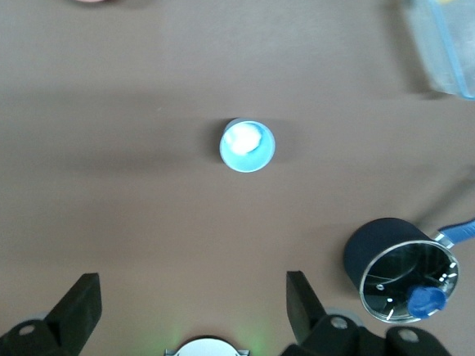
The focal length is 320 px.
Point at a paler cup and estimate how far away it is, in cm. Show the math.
Location: (247, 146)
Opposite edges: (219, 143), (274, 149)
Size in the image = sqrt((274 - 219)^2 + (149 - 143)^2) = 55 px
True size: about 8.5 cm
Distance = focal length * true size / size in the image = 320 * 8.5 / 55 = 49.5 cm
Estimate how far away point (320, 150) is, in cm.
54.9
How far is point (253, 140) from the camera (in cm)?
51.8
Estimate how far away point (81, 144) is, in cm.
53.2
